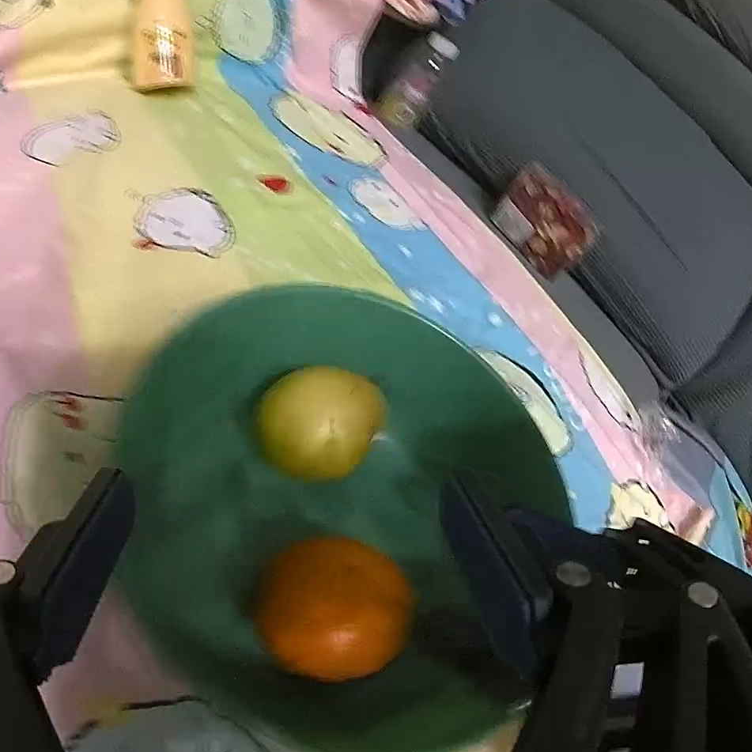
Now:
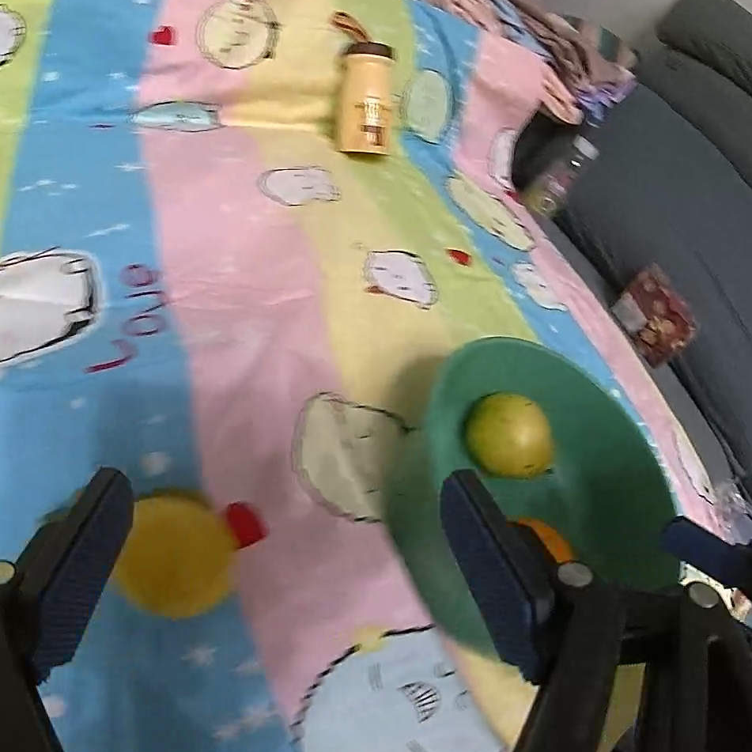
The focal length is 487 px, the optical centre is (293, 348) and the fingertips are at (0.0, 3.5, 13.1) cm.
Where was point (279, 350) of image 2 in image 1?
out of view
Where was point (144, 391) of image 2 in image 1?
out of view
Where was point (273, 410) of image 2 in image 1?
out of view
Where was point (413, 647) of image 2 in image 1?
[164, 723]
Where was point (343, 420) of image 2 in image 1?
[77, 423]
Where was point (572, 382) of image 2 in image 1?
[403, 328]
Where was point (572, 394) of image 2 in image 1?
[405, 342]
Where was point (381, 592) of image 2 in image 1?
[118, 653]
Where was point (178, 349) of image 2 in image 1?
out of view
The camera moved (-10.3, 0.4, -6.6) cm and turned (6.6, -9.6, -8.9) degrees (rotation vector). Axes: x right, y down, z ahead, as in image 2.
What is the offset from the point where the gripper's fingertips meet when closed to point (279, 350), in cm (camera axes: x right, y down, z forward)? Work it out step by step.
In image 1: out of view, so can't triangulate
Estimated depth ≈ 28.6 cm
Right of the camera = (x - centre x) × depth / focal length = (279 - 293) × 28.6 / 487 = -0.8 cm
Down from the camera = (y - centre y) × depth / focal length = (350 - 348) × 28.6 / 487 = 0.1 cm
From the fingertips = (right, down, depth) - fingertips = (-0.8, 0.1, 28.6) - (0.0, 3.5, 13.1) = (-0.8, -3.4, 15.5) cm
Between the fingers? no
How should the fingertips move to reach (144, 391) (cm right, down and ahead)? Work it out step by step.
In image 1: out of view, so can't triangulate
Estimated depth ≈ 24.7 cm
Right of the camera ≈ -7.8 cm
Down from the camera ≈ 2.3 cm
From the fingertips = (right, down, depth) - fingertips = (-7.8, 2.3, 24.7) - (0.0, 3.5, 13.1) = (-7.8, -1.2, 11.6) cm
Between the fingers? no
